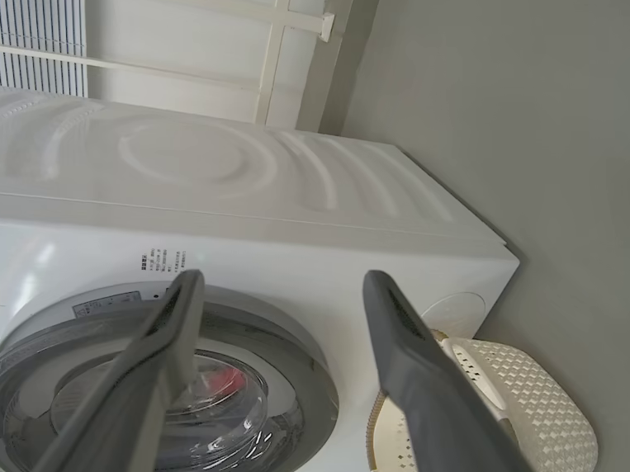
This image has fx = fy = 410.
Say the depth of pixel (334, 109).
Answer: 1073 millimetres
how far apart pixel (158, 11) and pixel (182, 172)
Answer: 725 millimetres
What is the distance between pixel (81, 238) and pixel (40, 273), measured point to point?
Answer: 62 millimetres
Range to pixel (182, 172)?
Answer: 509 millimetres
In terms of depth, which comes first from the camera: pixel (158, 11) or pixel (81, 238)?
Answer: pixel (81, 238)
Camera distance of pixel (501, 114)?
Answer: 602 millimetres
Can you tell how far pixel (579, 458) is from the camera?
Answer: 418 millimetres
